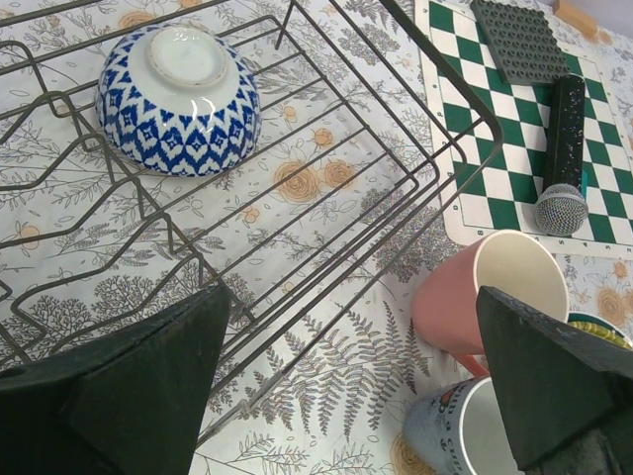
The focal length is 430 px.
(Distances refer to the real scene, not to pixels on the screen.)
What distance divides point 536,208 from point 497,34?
0.25 m

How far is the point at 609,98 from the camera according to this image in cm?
58.0

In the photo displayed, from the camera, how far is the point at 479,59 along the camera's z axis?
0.51 m

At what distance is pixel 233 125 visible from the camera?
0.30 meters

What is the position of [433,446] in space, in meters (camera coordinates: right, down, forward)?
(0.075, 0.134, 0.263)

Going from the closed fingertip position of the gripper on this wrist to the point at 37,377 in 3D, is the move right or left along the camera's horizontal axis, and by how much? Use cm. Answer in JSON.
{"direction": "left", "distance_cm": 5.7}

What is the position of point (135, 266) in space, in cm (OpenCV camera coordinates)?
(-12.4, 2.0, 30.5)

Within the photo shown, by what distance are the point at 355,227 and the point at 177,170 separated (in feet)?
0.49

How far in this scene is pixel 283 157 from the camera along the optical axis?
1.224 ft

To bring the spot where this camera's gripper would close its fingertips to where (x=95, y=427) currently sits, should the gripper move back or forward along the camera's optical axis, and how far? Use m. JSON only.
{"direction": "back", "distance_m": 0.071}

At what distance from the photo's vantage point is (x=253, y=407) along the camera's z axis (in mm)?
294

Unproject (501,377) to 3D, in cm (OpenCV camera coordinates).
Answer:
(5.4, 4.0, 11.7)

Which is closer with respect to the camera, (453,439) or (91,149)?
(453,439)

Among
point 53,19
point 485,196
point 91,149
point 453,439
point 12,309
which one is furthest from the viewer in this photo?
point 485,196

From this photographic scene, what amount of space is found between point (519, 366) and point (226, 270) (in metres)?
0.23

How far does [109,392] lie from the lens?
0.08m

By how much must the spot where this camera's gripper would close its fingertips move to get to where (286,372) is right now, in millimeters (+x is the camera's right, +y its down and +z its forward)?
(-33, 77, 160)

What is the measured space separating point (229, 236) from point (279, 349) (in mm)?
94

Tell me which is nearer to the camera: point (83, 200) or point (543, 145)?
point (83, 200)

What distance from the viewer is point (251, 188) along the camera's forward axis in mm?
354

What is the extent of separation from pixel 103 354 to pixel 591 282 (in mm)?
493

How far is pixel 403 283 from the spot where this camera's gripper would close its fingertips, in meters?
0.23

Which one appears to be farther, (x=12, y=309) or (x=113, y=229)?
(x=113, y=229)

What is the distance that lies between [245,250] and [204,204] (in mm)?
48

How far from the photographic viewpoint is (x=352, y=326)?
13.27 inches

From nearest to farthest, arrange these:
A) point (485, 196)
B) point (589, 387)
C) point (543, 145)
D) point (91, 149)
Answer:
1. point (589, 387)
2. point (91, 149)
3. point (485, 196)
4. point (543, 145)

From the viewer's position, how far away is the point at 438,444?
0.26 meters
